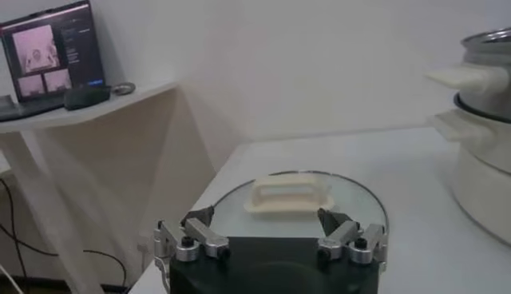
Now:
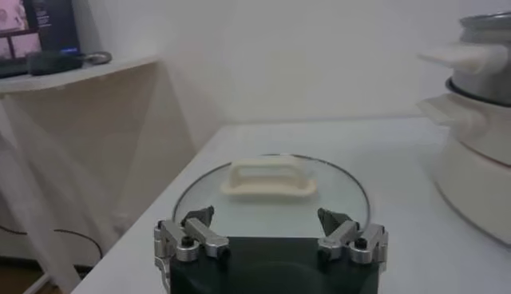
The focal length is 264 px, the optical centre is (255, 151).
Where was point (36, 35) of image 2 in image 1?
[66, 71]
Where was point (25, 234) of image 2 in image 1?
[57, 255]
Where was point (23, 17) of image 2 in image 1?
[55, 56]
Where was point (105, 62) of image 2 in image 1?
[129, 92]
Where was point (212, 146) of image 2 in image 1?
[231, 165]
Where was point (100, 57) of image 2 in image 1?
[124, 88]
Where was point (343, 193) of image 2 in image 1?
[362, 207]
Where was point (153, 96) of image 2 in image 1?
[172, 119]
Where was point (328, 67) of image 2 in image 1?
[338, 83]
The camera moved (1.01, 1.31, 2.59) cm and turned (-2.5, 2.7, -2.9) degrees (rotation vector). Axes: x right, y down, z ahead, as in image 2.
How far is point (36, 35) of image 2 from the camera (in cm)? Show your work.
Same point in image 1: (66, 71)
Lens distortion: small
Without the rotation = (66, 71) rotated by (2.5, -2.7, 2.9) degrees = (48, 45)
Shift in x = 48 - 36 = 12 px
Pixels from centre = 48 - 255 = -207 px
Depth = (focal length * move right - pixels from centre * move ahead) / shift = (264 * 1.01 - (-207) * 2.59) / 12 = (266.64 - (-536.13)) / 12 = 802.77 / 12 = 66.9 cm
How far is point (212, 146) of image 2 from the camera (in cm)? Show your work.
Same point in image 1: (231, 165)
Lens distortion: small
Without the rotation = (231, 165) rotated by (2.5, -2.7, 2.9) degrees = (218, 152)
Shift in x = 218 - 212 = 6 px, too small to triangulate
Estimated depth ≈ 60.2 cm
